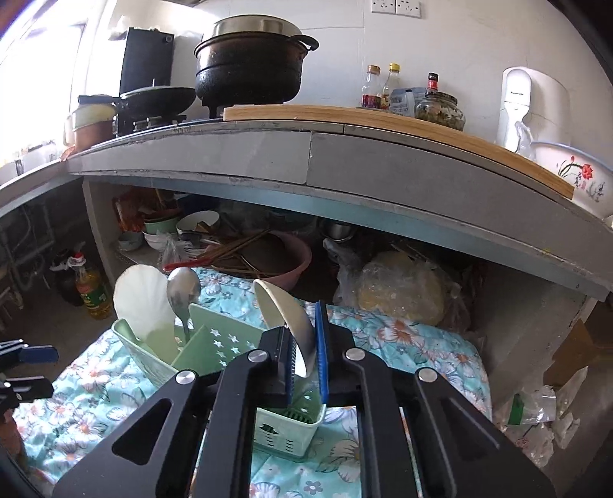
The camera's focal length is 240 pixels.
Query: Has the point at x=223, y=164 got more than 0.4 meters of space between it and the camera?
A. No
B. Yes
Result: A. No
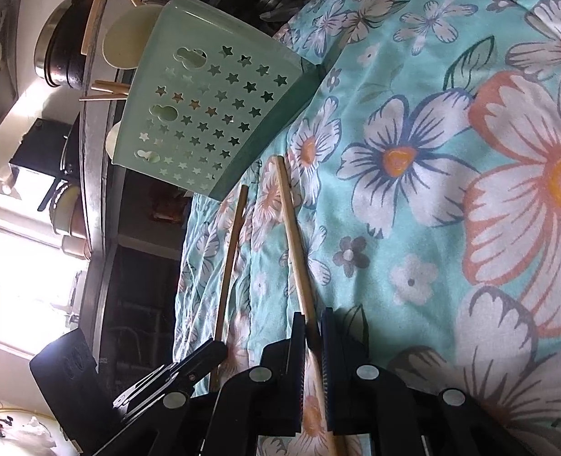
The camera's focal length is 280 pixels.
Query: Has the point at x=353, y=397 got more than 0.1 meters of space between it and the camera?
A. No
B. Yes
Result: A. No
